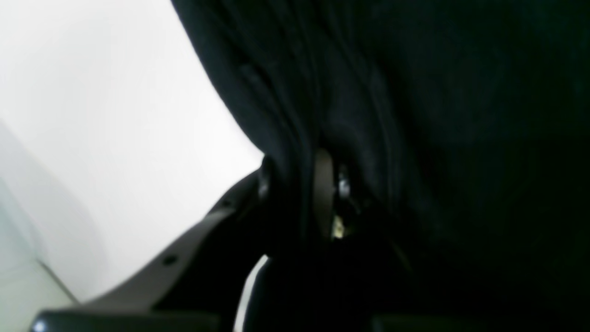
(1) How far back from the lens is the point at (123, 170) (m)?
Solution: Around 0.221 metres.
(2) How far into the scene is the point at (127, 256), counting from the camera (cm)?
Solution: Its depth is about 26.1 centimetres.
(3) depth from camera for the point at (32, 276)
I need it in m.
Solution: It's 0.360 metres away.
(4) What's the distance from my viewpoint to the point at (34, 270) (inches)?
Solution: Approximately 14.3 inches.
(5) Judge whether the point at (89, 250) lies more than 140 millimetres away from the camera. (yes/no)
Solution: yes
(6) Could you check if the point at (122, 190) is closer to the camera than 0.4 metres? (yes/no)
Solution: yes
